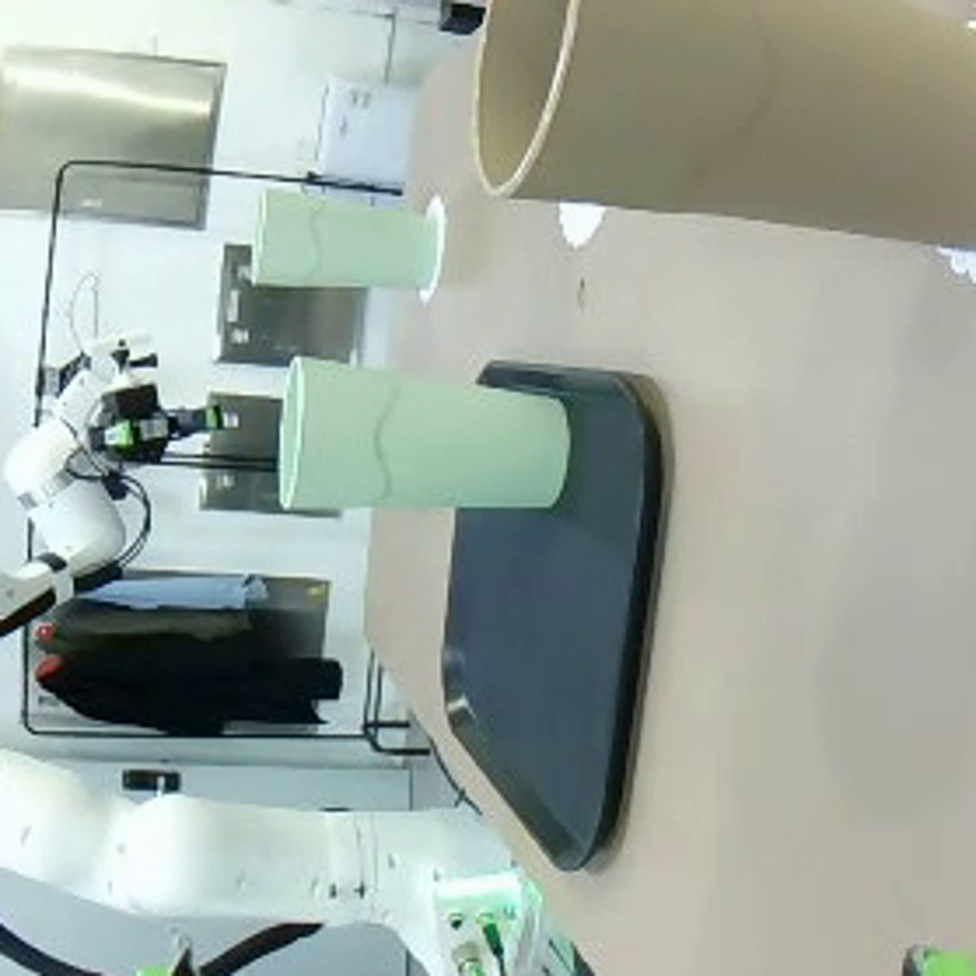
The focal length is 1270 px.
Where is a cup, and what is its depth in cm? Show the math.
Position in the image: (369, 442)
Endpoints: (420, 506), (428, 381)
Apparent size = √((428 − 420)² + (506 − 381)²) = 125 px
Physical size ≈ 7.0 cm
Depth = focal length × physical size / apparent size = 1270 × 7.0 / 125 = 71.1 cm
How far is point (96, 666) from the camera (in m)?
4.323
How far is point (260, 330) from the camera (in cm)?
430.7
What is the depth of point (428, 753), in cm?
464.9
